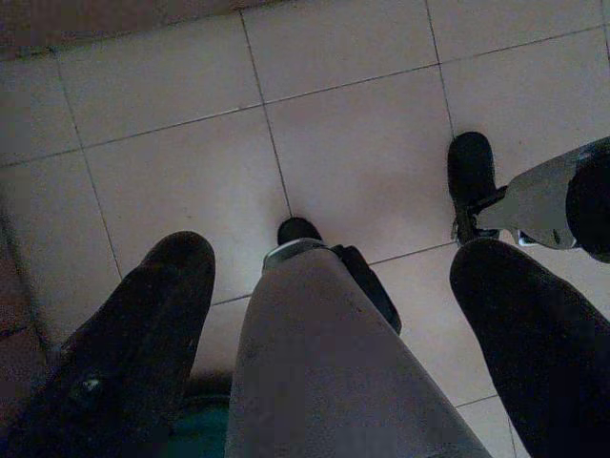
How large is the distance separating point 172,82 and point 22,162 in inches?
10.13

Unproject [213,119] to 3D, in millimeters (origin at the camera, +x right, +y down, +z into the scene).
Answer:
(-145, -163, 596)

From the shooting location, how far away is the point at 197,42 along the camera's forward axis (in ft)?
1.902

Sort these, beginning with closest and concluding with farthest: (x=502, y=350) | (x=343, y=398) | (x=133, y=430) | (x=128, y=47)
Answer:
1. (x=133, y=430)
2. (x=502, y=350)
3. (x=343, y=398)
4. (x=128, y=47)

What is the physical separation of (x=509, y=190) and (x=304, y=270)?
1.082 feet

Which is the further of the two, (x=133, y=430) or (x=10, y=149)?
(x=10, y=149)

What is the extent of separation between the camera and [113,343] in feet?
0.200

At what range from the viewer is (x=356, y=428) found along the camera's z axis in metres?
0.096

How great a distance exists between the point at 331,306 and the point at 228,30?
1.813ft

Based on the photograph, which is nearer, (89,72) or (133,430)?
(133,430)

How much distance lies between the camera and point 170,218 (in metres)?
0.612

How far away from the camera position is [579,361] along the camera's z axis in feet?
0.200

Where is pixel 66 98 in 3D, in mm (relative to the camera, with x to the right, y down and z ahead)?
(-361, -190, 576)

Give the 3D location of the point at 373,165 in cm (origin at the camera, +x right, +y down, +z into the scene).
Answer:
(10.7, -9.6, 61.8)

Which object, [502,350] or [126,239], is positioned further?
[126,239]

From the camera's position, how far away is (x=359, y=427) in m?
0.096

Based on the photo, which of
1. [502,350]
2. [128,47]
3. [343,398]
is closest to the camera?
[502,350]

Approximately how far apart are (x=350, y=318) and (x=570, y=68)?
69.2 centimetres

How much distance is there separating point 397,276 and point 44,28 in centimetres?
59.9

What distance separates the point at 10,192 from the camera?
58.9 centimetres

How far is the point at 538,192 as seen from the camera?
14.57 inches

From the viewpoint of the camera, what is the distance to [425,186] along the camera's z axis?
626 mm

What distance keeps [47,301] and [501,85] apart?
2.654ft
